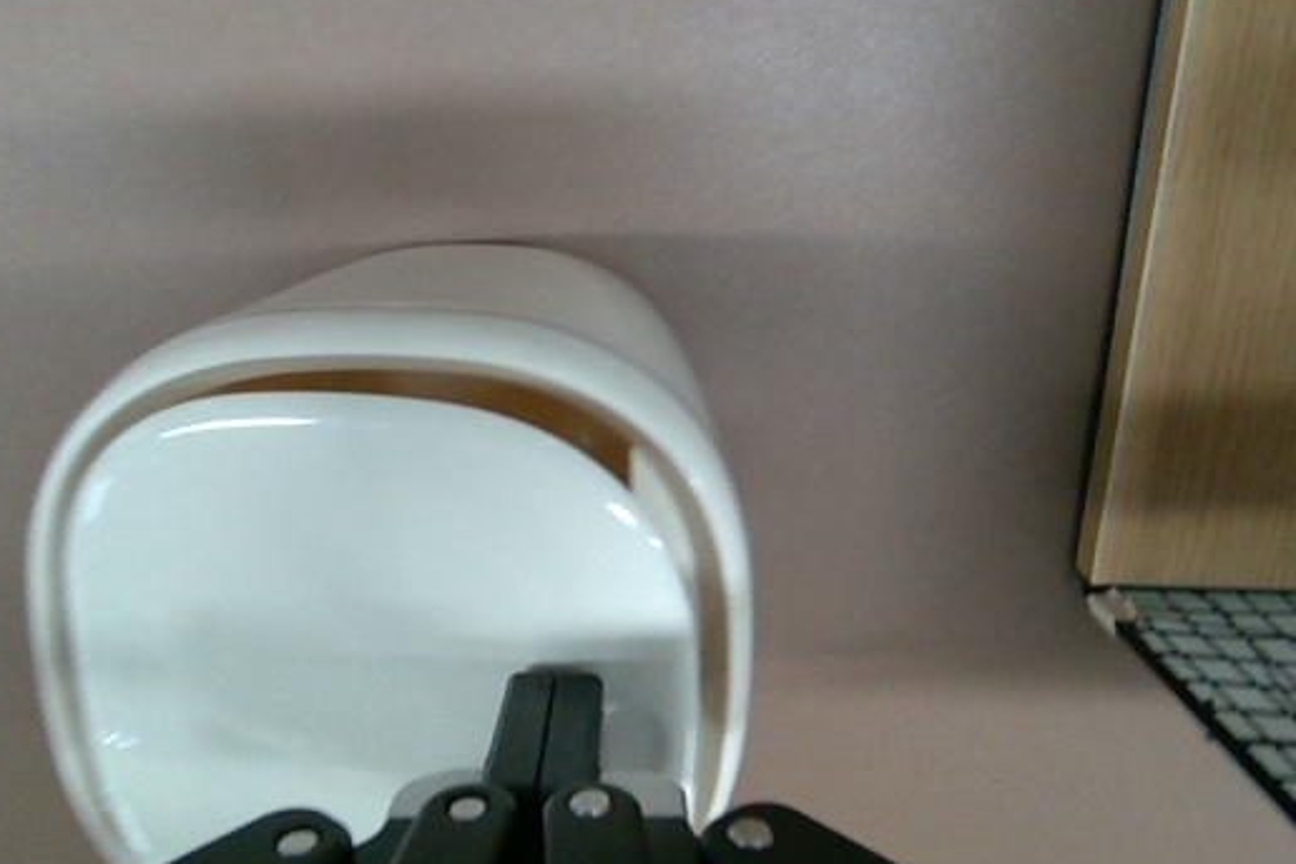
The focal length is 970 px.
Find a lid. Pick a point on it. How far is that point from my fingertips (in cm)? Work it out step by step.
Where the fingertips would meet: pixel (563, 703), depth ≈ 15.5 cm
Lid: pixel (307, 583), depth ≈ 14.7 cm
Ahead = object depth - fingertip depth = 14.7 - 15.5 = -0.8 cm
Right of the fingertips ≈ -3.8 cm
Down from the fingertips ≈ -2.1 cm
Total distance = √(ahead² + right² + down²) = √((-0.8)² + (-3.8)² + (-2.1)²) = 4.4 cm
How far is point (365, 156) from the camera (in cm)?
28.2
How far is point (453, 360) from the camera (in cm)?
14.7
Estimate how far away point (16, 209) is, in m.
0.288
